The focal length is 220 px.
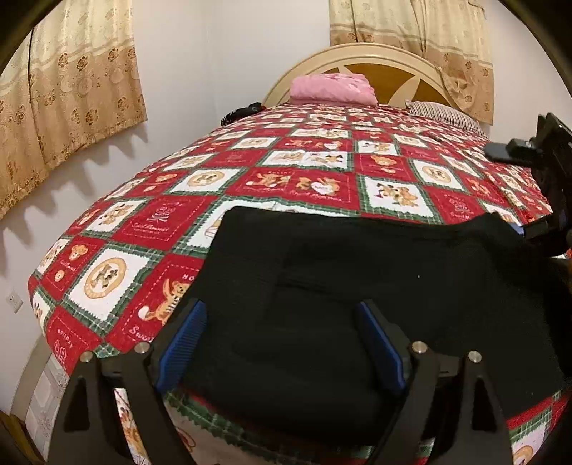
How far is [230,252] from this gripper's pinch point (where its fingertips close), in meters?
0.044

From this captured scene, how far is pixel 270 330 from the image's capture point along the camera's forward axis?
0.337 feet

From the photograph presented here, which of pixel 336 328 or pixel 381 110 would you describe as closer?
pixel 336 328

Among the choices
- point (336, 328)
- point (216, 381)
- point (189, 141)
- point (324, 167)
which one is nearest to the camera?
point (216, 381)

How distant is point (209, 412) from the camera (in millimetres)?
79

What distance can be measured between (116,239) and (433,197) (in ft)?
1.206

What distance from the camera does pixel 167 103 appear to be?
45.58 inches

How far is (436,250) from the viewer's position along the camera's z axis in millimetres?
132

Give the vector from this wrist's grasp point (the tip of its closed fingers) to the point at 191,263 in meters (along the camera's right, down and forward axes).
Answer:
(-0.068, -0.020, 0.030)

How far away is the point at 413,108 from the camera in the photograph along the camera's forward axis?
1022mm

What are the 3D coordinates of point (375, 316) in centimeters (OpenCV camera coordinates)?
(4.4, 3.3, 8.9)

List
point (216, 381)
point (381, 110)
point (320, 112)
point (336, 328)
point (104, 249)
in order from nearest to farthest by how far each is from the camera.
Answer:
1. point (216, 381)
2. point (336, 328)
3. point (104, 249)
4. point (320, 112)
5. point (381, 110)

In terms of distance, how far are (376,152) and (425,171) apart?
9.4cm

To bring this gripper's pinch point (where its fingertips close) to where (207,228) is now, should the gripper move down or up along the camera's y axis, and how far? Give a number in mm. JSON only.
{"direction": "up", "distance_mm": 50}

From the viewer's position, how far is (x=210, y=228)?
0.193 metres

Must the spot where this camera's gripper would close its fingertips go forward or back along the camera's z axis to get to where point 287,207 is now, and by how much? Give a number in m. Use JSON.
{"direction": "forward", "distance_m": 0.079}

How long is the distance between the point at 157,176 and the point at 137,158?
3.528ft

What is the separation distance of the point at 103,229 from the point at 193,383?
0.239 m

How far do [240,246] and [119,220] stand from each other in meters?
0.196

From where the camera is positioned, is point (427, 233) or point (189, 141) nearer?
point (427, 233)

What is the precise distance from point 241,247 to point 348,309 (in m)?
0.076

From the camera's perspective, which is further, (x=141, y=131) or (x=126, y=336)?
(x=141, y=131)

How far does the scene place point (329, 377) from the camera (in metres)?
0.079

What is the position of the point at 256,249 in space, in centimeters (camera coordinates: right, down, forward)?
(-1.4, 0.3, 13.9)

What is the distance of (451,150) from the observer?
1.244 feet

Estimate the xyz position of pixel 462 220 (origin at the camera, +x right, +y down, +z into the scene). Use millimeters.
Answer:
(198, -26, 174)

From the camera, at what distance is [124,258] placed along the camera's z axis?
0.168 metres
